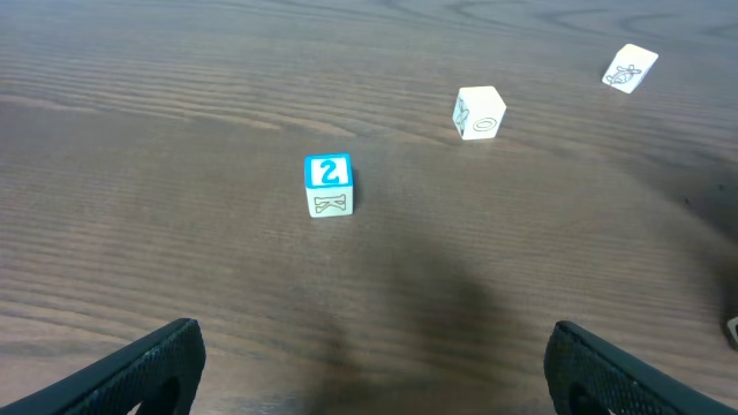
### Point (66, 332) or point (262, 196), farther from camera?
point (262, 196)

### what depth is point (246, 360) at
19.9cm

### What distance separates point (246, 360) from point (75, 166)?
20.7cm

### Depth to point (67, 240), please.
23.8cm

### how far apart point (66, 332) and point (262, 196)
13.4cm

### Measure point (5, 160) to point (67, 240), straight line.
10.4cm

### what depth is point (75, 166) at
27.7cm

